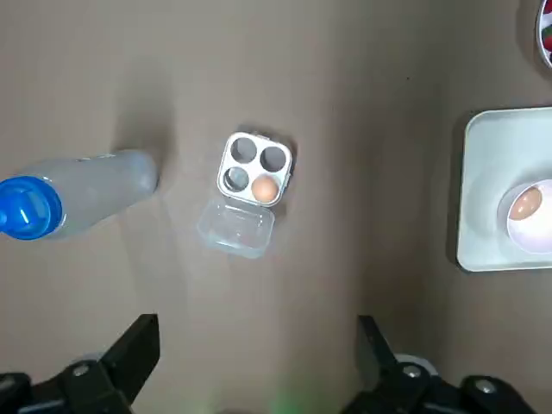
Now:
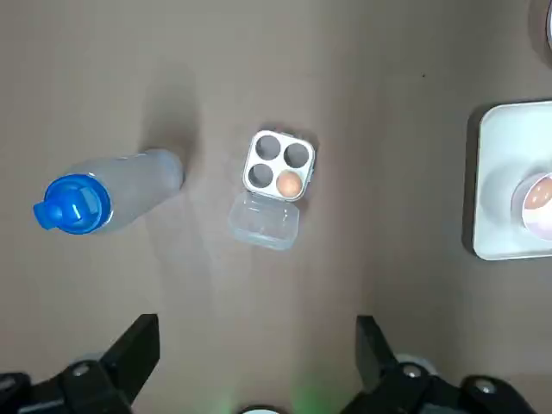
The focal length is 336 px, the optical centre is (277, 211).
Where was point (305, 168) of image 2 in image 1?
[282, 173]
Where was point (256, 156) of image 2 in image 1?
[231, 159]
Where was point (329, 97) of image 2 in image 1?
[309, 99]
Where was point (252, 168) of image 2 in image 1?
[227, 171]
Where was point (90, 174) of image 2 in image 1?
[43, 177]
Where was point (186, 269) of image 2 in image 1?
[160, 273]
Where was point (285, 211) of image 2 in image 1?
[261, 217]
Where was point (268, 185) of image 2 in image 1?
[243, 189]
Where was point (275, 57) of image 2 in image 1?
[253, 56]
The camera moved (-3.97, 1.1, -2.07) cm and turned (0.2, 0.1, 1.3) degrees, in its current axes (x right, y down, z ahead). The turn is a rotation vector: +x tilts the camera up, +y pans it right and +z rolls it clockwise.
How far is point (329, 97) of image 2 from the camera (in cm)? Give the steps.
Match in image 1: (309, 99)
Lens distortion: small
Corrected for the turn = (309, 99) rotated by (-0.2, -0.1, -1.3) degrees = (306, 100)
Shift in x = 306 - 329 = -23 px
Pixels from centre = 306 - 277 = 29 px
Depth = (focal length * move right - pixels from centre * move ahead) / shift = (336 * (-3.97) - 29 * (-2.07)) / (-23) = (-1333.92 - (-60.03)) / (-23) = -1273.89 / (-23) = 55.4 cm
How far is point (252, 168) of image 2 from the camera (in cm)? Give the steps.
Match in image 1: (227, 171)
Lens distortion: small
Corrected for the turn = (227, 171) rotated by (-0.2, -0.1, -1.3) degrees = (226, 173)
Shift in x = 226 - 252 = -26 px
Pixels from centre = 226 - 277 = -51 px
Depth = (focal length * move right - pixels from centre * move ahead) / shift = (336 * (-3.97) - (-51) * (-2.07)) / (-26) = (-1333.92 - 105.57) / (-26) = -1439.49 / (-26) = 55.4 cm
